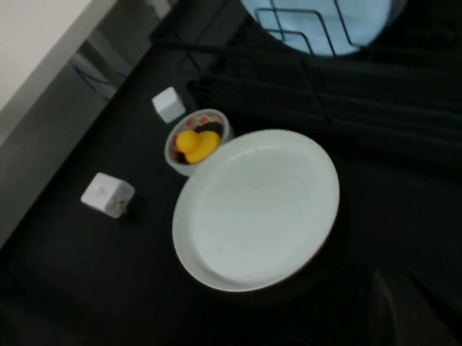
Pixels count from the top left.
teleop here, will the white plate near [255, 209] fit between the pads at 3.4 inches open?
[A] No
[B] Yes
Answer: A
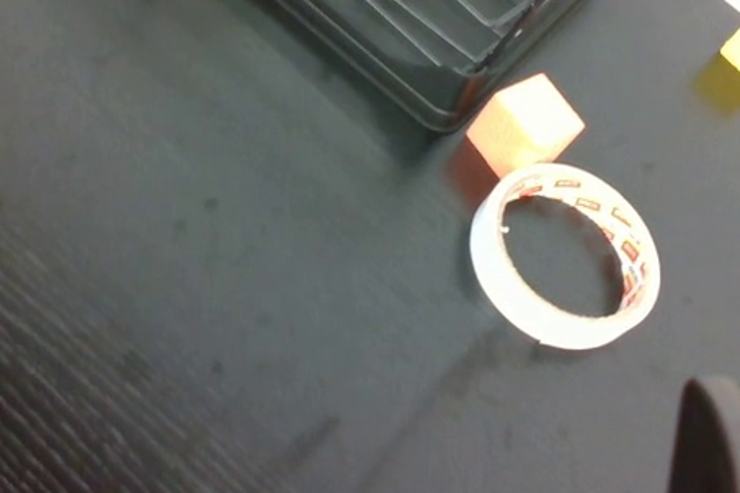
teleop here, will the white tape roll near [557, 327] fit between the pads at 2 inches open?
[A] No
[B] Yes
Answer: A
